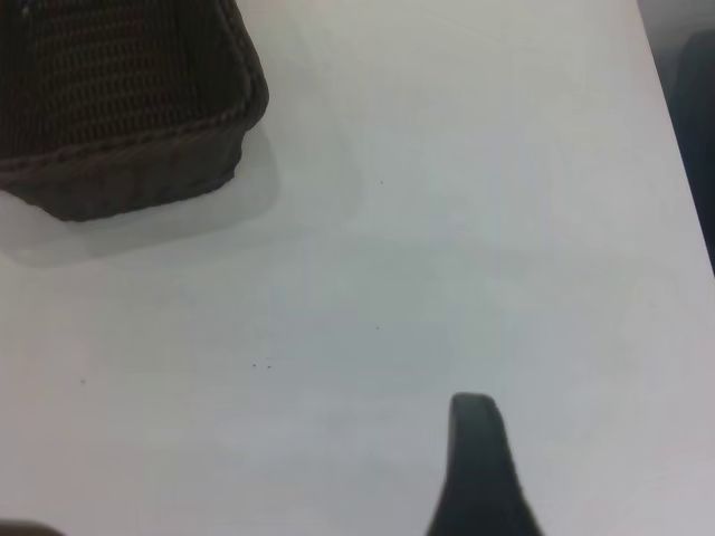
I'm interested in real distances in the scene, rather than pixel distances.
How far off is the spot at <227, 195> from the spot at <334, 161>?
9.0 cm
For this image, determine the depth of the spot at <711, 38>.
70.5 cm
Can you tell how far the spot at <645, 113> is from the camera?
59.7 cm
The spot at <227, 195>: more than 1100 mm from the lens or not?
no
